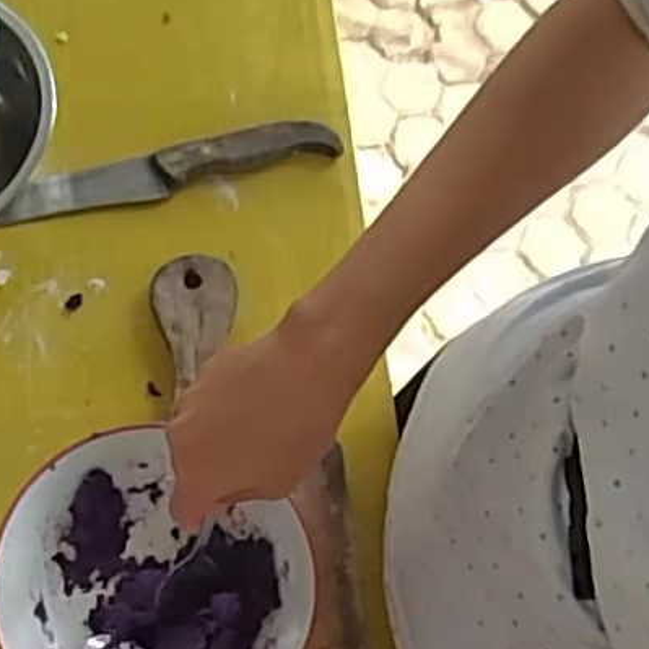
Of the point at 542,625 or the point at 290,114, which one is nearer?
the point at 542,625

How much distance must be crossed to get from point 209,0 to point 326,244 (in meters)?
0.21

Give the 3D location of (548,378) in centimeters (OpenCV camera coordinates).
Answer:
(9.4, 2.4, 42.4)

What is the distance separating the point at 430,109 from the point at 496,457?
125.1 cm

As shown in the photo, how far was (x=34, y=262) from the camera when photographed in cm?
63.0

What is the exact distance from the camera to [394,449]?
58.8cm

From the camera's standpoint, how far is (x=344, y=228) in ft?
2.22

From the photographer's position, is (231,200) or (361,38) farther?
(361,38)

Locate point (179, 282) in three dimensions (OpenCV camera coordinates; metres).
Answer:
(-0.095, -0.027, 0.621)

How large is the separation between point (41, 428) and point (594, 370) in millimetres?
368

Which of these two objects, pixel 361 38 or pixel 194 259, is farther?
pixel 361 38

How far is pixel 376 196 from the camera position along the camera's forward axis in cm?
152.3

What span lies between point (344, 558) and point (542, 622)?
0.19m

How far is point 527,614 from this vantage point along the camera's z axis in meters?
0.40

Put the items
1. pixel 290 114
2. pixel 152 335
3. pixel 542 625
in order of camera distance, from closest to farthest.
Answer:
pixel 542 625 → pixel 152 335 → pixel 290 114

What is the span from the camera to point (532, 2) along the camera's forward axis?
170.9cm

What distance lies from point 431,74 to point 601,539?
4.516 feet

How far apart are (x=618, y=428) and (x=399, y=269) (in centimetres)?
11.8

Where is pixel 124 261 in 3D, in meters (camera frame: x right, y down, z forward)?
(-0.135, -0.042, 0.639)

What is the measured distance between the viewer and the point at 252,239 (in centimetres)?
66.2

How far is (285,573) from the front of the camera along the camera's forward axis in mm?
536

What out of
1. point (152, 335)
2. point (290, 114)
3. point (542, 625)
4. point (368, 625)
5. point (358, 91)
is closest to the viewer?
point (542, 625)

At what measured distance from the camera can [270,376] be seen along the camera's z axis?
1.360 feet
